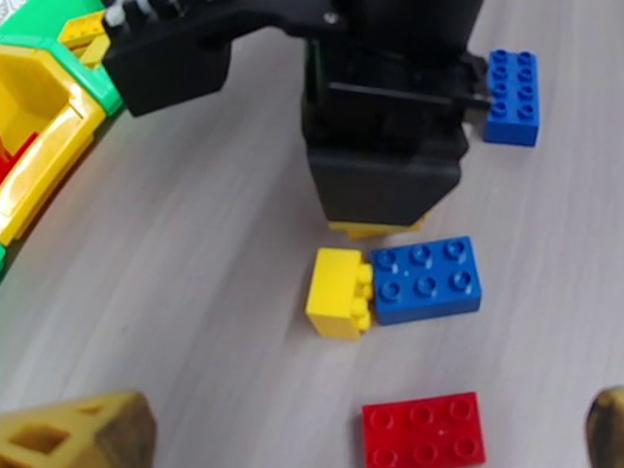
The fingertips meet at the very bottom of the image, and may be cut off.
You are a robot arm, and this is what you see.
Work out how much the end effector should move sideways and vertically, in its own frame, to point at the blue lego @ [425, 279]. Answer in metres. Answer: Right by 0.027 metres and down by 0.052 metres
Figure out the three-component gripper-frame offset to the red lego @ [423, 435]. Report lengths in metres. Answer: Right by 0.023 metres, down by 0.086 metres and forward by 0.055 metres
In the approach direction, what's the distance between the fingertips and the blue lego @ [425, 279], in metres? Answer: 0.116 metres
